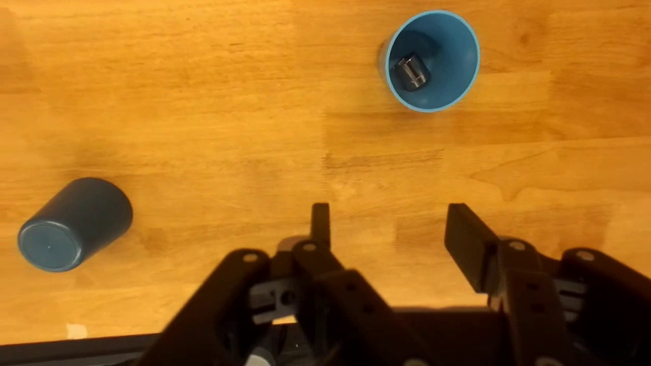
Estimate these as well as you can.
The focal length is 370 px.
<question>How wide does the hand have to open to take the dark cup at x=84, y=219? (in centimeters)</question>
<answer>6.5cm.</answer>
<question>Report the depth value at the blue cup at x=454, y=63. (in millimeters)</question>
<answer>326mm.</answer>
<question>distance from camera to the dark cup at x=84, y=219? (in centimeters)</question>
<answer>33.9cm.</answer>
